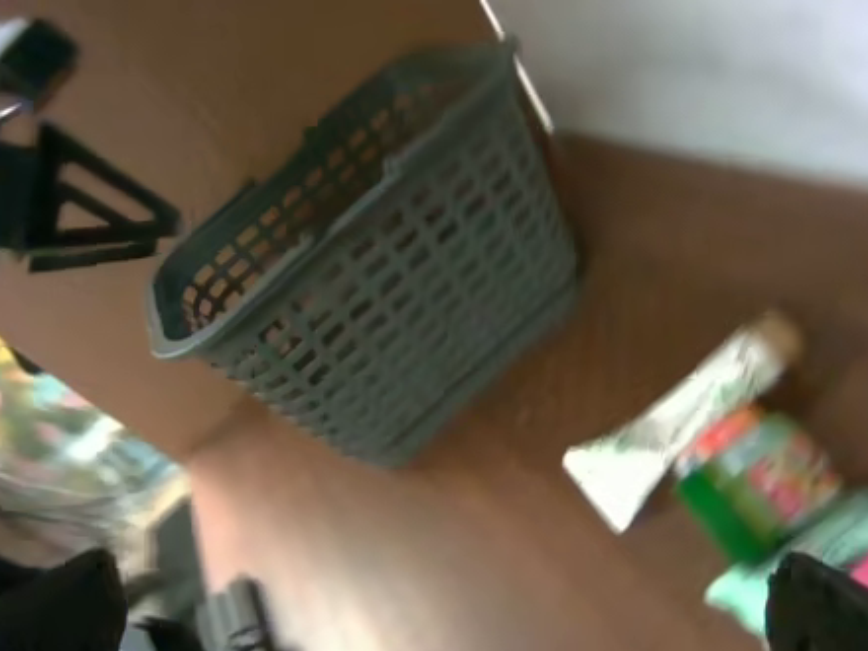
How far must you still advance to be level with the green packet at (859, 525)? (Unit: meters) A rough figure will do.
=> 0.23 meters
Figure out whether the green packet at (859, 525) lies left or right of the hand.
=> right
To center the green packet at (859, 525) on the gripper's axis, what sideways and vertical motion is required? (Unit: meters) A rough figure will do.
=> right 0.25 meters and down 0.18 meters
